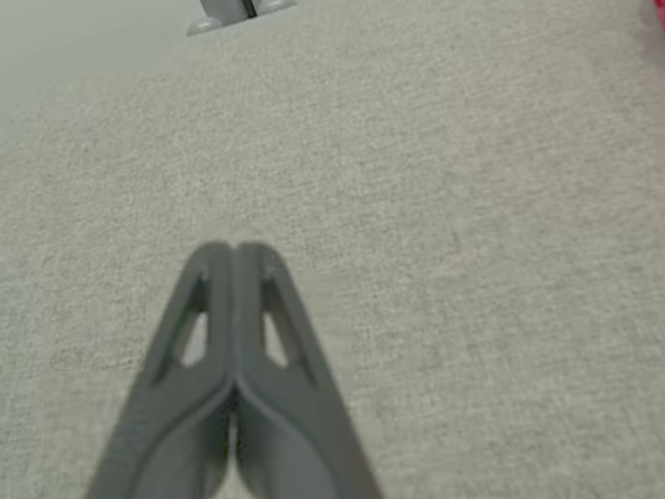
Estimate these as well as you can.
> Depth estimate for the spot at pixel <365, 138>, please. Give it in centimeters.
about 29.2cm
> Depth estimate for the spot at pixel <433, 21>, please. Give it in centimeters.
about 35.3cm
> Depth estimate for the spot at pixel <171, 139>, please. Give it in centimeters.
about 33.1cm
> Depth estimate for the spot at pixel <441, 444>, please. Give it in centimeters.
about 19.7cm
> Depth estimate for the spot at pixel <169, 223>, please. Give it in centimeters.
about 28.5cm
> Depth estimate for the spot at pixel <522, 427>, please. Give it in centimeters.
about 19.7cm
